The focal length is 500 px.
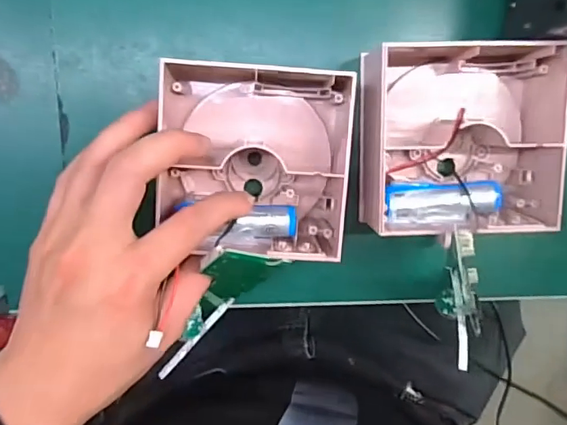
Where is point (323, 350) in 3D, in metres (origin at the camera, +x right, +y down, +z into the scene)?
(0.038, 0.132, 0.475)

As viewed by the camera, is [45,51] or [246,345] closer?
[45,51]

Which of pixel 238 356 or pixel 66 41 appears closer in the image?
pixel 66 41

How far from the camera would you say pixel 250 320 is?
48.4 cm

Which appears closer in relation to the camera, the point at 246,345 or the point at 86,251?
the point at 86,251

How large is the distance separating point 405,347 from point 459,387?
2.88 inches

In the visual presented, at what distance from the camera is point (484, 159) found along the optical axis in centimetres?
29.7

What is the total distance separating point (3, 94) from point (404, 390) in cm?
40.5

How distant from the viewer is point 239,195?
0.905ft

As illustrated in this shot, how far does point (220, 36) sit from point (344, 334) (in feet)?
0.97

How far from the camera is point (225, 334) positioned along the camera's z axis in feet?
1.54

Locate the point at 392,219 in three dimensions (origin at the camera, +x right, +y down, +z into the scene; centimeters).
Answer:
(6.2, 0.4, 28.5)

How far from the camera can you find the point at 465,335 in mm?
295

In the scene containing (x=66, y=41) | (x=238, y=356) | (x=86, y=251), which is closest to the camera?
(x=86, y=251)

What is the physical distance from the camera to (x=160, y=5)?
296 mm

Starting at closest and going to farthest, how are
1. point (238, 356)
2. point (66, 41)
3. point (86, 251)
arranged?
point (86, 251)
point (66, 41)
point (238, 356)

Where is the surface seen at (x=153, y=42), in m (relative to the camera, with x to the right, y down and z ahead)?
(-0.076, -0.099, 0.289)

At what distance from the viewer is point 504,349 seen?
0.48m

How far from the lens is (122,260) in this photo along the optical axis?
9.00 inches

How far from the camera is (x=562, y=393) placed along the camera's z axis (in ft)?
3.74

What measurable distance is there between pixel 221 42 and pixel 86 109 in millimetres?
90

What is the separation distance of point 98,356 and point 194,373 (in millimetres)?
220

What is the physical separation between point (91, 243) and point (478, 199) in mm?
210
